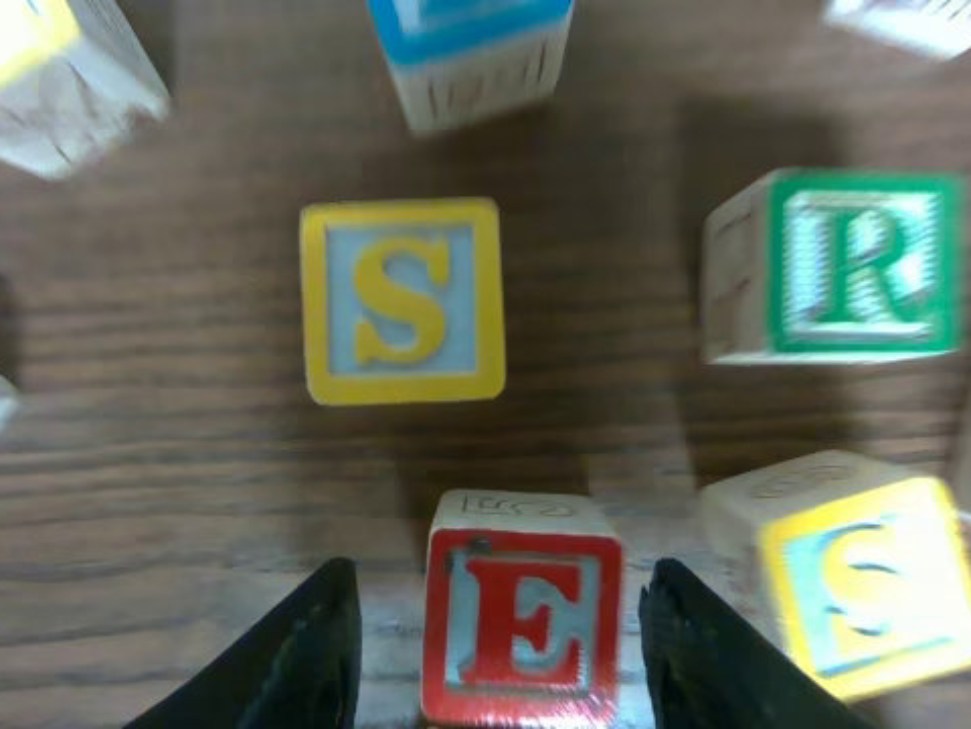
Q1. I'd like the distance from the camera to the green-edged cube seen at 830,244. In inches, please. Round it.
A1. In camera coordinates, the green-edged cube seen at 830,244 has a depth of 4in.

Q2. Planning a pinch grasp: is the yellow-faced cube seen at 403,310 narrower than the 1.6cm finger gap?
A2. No.

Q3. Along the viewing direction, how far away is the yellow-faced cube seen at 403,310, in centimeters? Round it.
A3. The camera sees the yellow-faced cube seen at 403,310 at a depth of 10cm.

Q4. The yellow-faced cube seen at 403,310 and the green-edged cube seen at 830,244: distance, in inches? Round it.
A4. From the yellow-faced cube seen at 403,310 to the green-edged cube seen at 830,244 it is 3in.

